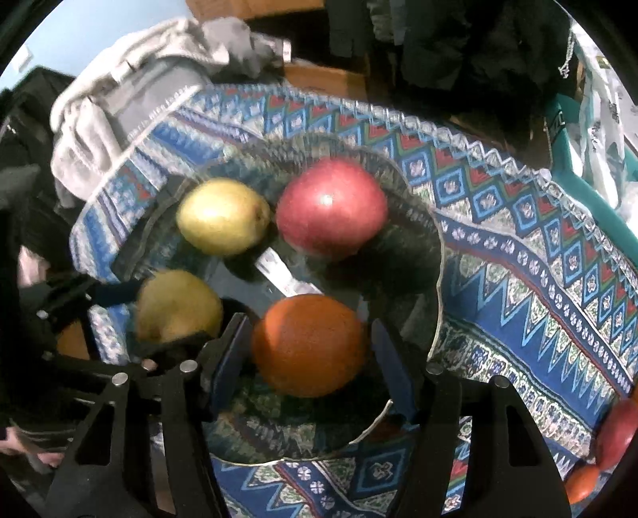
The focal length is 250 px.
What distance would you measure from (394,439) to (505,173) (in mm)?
226

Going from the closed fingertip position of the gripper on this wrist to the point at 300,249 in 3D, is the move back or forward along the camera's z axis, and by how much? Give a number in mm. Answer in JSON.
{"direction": "forward", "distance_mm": 28}

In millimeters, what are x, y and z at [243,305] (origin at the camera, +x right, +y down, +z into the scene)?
(-53, 39, 195)

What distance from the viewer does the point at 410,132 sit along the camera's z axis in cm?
20.0

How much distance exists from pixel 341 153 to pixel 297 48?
0.79 metres

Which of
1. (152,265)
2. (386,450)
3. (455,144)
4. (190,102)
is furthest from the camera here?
(190,102)

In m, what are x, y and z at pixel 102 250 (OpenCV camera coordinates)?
(-0.309, -0.012, 0.273)

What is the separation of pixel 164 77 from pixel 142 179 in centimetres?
23.3

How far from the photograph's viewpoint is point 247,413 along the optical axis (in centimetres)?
15.3

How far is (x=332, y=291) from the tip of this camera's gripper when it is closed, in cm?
5.2

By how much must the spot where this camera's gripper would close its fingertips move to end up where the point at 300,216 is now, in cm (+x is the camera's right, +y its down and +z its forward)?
(-0.5, -6.0, 1.1)

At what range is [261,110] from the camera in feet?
0.89

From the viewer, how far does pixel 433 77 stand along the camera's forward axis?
282 millimetres

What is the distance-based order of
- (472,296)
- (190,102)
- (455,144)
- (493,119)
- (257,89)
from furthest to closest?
(493,119) → (190,102) → (257,89) → (455,144) → (472,296)

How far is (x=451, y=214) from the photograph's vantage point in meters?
0.17

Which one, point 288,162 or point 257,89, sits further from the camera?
point 257,89

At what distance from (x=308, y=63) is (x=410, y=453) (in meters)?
0.90

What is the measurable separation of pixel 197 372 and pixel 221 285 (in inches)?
5.74

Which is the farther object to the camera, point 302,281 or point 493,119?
point 493,119

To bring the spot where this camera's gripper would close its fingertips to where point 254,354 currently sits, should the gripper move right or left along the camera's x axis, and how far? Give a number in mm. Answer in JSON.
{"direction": "left", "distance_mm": 26}

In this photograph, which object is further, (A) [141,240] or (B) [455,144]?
(A) [141,240]

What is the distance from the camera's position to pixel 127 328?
0.16 m

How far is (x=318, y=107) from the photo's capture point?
242mm

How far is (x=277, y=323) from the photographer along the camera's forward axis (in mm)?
101

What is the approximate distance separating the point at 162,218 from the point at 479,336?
0.905 feet

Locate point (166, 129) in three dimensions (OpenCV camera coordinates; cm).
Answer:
(-24.2, -21.8, 32.6)

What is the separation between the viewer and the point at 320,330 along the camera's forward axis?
95 mm
